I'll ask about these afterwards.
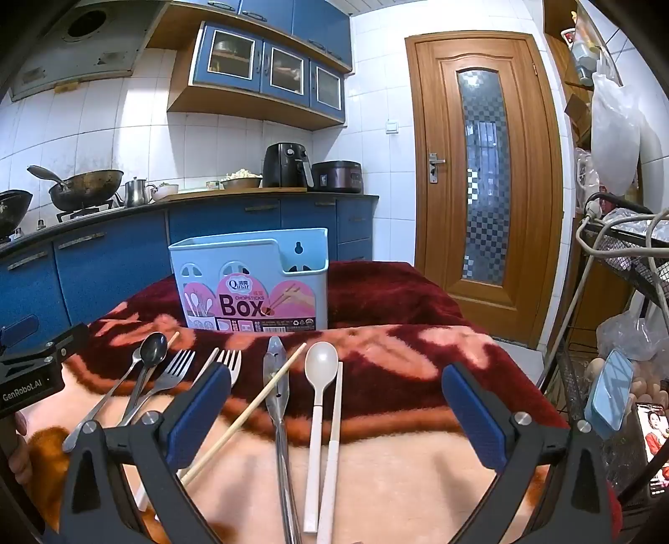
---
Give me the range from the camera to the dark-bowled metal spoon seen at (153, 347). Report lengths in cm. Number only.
19.9
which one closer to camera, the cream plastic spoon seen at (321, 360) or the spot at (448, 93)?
cream plastic spoon seen at (321, 360)
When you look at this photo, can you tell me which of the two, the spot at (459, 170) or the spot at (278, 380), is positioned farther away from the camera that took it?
spot at (459, 170)
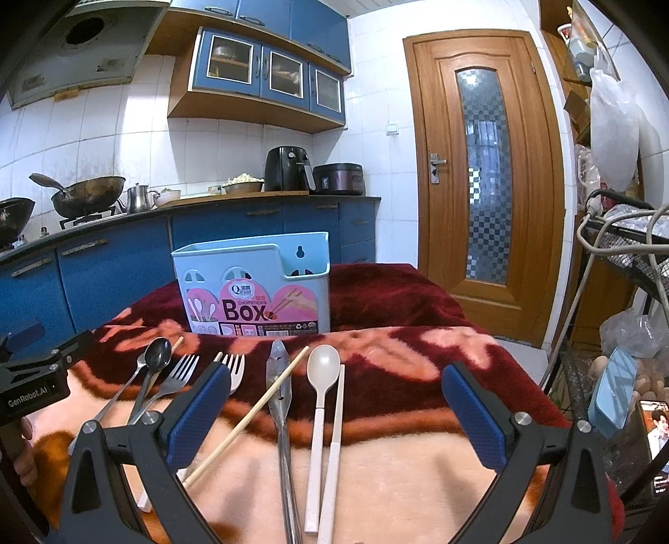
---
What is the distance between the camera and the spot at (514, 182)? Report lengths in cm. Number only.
101.8
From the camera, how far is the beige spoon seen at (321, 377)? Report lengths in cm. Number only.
19.6
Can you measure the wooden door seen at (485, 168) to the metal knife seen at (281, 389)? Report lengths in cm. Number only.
145.4
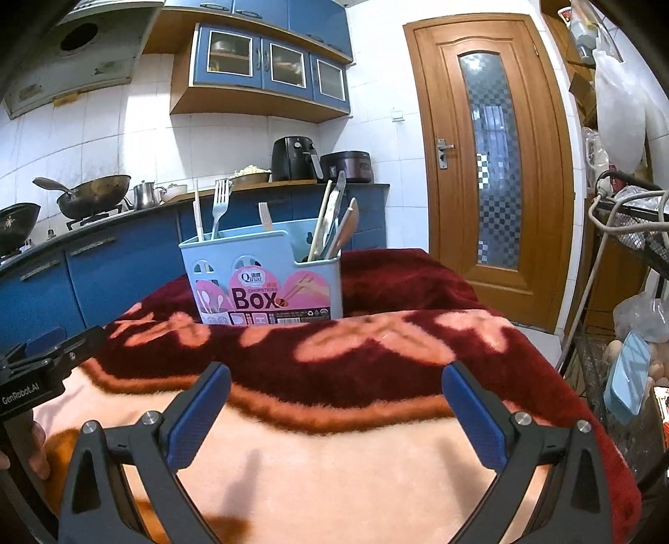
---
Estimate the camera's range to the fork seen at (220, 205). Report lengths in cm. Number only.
31.1
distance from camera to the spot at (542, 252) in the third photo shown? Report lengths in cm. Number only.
102.4
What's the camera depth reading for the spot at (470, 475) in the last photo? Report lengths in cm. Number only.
9.3
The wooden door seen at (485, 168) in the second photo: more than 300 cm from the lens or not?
no
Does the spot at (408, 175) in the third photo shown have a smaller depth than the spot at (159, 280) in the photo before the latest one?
no
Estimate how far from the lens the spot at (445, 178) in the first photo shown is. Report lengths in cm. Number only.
124.8
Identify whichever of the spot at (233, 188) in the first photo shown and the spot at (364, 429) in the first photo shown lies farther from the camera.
spot at (233, 188) in the first photo shown
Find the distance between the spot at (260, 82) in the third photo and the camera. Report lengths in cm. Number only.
89.4
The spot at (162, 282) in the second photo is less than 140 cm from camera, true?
yes
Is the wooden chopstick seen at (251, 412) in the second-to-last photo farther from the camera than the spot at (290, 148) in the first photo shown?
no
